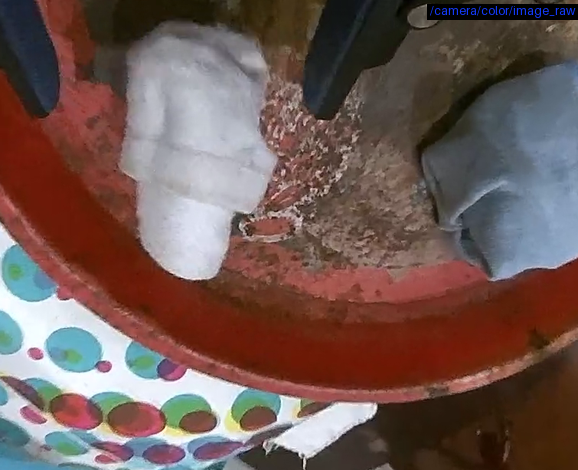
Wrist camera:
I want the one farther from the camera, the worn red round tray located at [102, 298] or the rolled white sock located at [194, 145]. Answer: worn red round tray
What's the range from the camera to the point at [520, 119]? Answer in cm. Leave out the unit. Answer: 14.1
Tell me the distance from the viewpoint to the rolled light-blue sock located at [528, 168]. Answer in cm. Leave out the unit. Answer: 13.8
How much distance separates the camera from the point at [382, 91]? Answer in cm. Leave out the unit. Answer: 16.0
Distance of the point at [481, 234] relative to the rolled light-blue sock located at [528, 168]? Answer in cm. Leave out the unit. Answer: 2.7
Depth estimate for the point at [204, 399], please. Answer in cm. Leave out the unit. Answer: 20.4
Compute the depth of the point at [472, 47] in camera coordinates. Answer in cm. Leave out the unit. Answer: 15.5
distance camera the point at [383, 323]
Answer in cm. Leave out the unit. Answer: 20.7
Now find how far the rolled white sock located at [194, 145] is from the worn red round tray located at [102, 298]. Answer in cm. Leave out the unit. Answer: 6.3
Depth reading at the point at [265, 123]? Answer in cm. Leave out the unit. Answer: 16.0
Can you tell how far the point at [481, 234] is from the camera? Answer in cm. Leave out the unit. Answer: 15.1
